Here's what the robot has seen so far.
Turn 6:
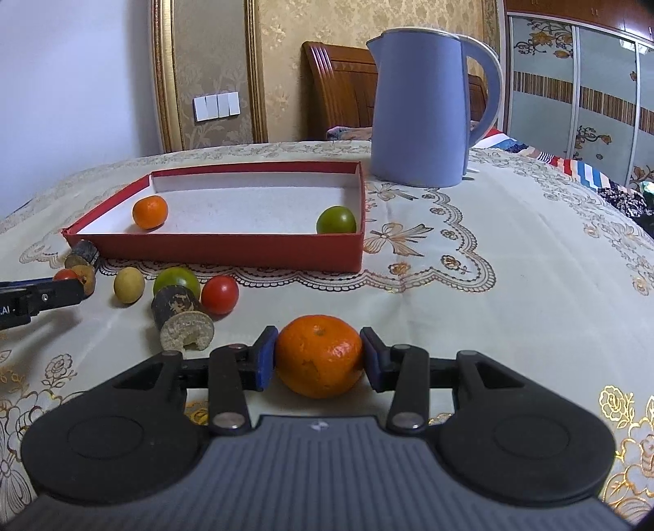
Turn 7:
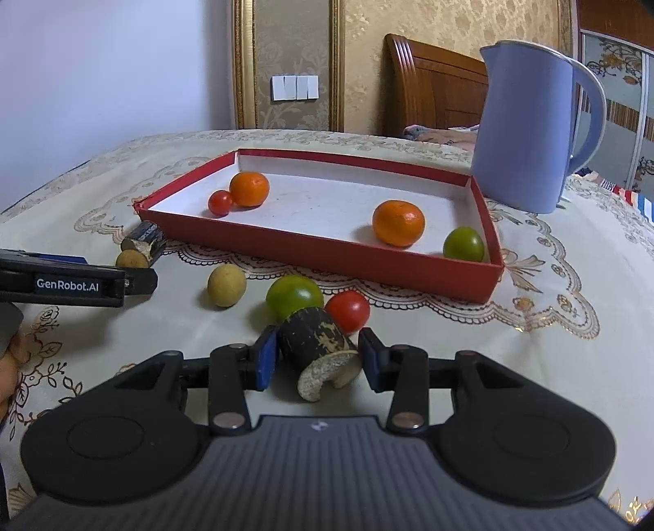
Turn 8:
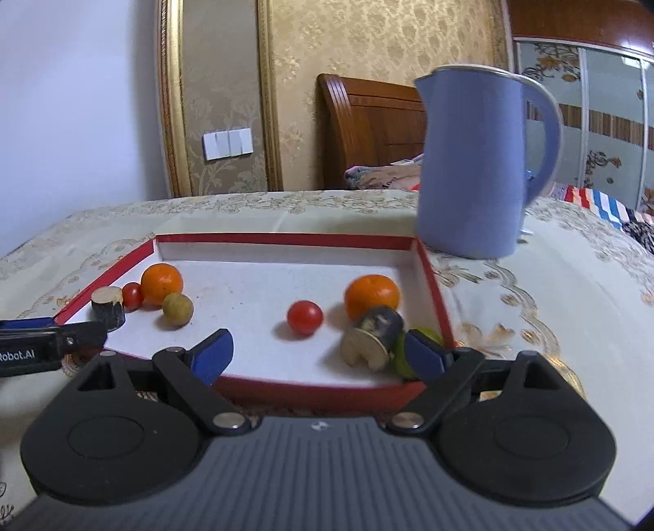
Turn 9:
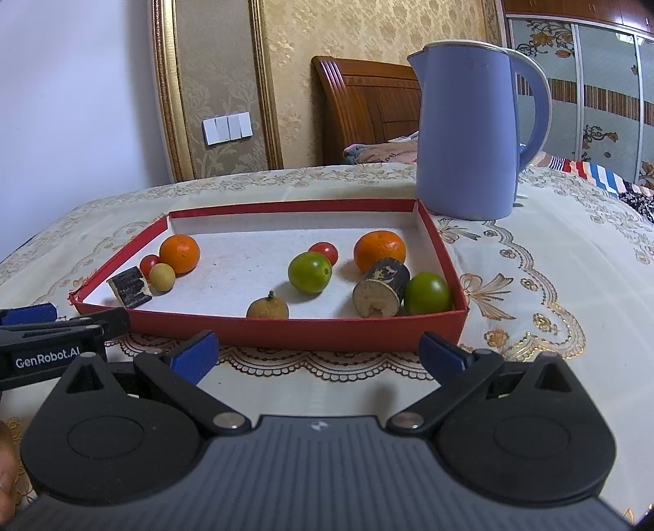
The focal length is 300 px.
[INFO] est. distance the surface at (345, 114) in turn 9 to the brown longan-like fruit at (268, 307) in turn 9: 1143mm.
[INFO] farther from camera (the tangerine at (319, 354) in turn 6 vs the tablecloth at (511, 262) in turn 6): The tablecloth.
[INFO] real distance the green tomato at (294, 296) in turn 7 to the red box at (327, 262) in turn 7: 55mm.
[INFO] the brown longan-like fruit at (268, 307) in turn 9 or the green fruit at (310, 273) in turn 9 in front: The brown longan-like fruit.
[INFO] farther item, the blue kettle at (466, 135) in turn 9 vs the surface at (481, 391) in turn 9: The blue kettle at (466, 135) in turn 9.
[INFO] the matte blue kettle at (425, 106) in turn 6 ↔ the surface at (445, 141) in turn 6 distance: 56mm.
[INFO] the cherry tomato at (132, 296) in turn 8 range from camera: 259mm.
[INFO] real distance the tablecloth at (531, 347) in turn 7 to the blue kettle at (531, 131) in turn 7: 296mm.
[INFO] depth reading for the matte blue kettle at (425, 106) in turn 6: 358mm.
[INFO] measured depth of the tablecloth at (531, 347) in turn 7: 157mm.
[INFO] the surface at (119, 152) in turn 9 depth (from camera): 824mm.
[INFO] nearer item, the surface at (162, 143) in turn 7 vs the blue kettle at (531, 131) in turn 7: The blue kettle at (531, 131) in turn 7.
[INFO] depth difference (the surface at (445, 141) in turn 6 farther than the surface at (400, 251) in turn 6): 120mm.
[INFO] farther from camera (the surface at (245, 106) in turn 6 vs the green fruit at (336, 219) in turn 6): The surface at (245, 106) in turn 6.
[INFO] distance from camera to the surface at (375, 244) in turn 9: 249mm.
